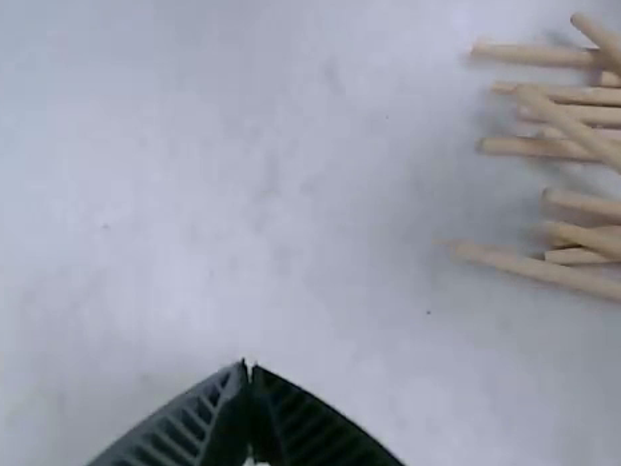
Prompt: What's the as-the-crow-flies distance from the spot at column 281, row 337 to the spot at column 573, row 226? (in centimeters) Roughly is fine.
Response: 9 centimetres.

Prompt: Could you check if the spot at column 32, row 242 is closer to the camera than 42 centimetres?
Response: Yes.

Prompt: What's the depth to the spot at column 529, row 224? (in centimeters) Roughly is fine.
Response: 18 centimetres.

Prompt: camera to the spot at column 44, row 421 distance pls
(in centimeters) Roughly is fine.
Response: 18 centimetres.

Prompt: what's the real distance the spot at column 616, row 134 to the spot at column 258, row 290
(in centimeters) Roughly is fine.
Response: 11 centimetres.

Prompt: Estimate the camera's range to the spot at column 616, row 134. (in centimeters) Roughly is fine.
Response: 18 centimetres.

Prompt: depth of the spot at column 281, row 337
(in centimeters) Roughly is fine.
Response: 18 centimetres.

